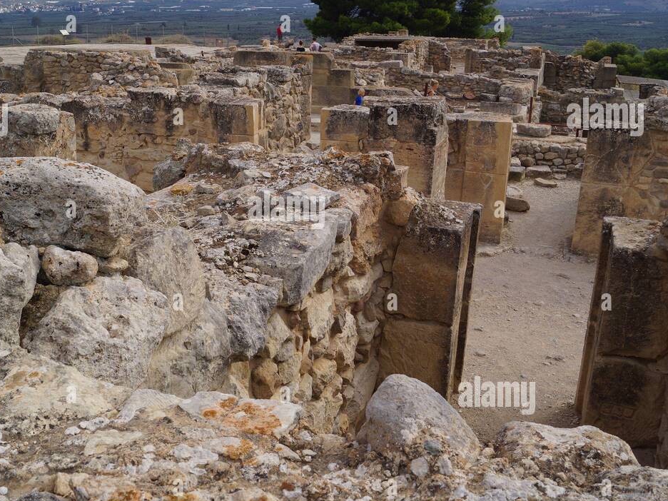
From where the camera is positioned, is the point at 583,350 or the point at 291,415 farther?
the point at 583,350

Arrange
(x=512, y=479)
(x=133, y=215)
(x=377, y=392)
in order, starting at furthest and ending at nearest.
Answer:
1. (x=133, y=215)
2. (x=377, y=392)
3. (x=512, y=479)

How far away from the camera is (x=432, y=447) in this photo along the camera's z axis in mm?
2245

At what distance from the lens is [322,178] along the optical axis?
557 cm

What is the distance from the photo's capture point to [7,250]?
2777 millimetres

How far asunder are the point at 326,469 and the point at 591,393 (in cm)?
377

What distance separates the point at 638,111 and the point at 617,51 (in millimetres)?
36058

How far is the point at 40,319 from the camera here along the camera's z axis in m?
2.74

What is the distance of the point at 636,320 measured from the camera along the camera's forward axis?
17.1ft

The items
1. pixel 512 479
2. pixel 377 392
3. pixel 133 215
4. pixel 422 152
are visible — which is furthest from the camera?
pixel 422 152

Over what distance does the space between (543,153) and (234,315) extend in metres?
11.4

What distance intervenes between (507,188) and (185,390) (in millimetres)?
8903

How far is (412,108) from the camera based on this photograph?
8851mm

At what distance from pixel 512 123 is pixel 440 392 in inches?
215

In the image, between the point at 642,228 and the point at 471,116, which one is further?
the point at 471,116

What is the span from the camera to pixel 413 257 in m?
5.54

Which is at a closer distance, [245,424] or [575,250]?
[245,424]

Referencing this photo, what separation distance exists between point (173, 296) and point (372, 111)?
6.32 m

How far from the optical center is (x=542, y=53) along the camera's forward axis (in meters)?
22.9

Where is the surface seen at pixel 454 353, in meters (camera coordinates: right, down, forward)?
(1.05, 0.90, 5.90)

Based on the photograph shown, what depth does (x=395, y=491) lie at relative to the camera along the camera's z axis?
2.07 meters

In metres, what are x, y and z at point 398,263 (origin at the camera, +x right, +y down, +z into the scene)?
(0.53, 0.11, 5.61)

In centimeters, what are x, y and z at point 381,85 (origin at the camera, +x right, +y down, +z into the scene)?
(120, -422, 1712)
